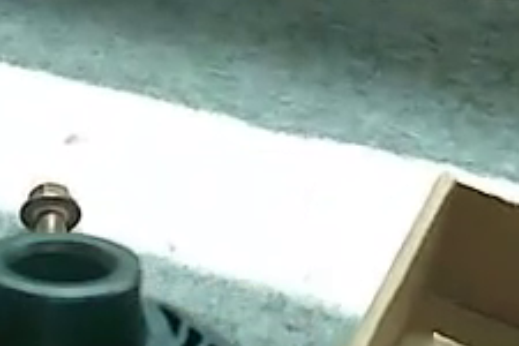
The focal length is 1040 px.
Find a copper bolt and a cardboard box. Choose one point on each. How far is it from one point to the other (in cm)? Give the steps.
Copper bolt: at (49, 213), depth ~ 34.4 cm
Cardboard box: at (506, 301), depth ~ 32.5 cm
Offset across the image ~ 14.6 cm
Depth offset = 34.4 - 32.5 = 1.9 cm
Distance = sqrt(offset across the image**2 + depth offset**2) = sqrt(14.6**2 + 1.9**2) = 14.7 cm
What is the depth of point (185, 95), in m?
0.415
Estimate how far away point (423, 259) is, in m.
0.302
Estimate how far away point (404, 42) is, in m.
0.449
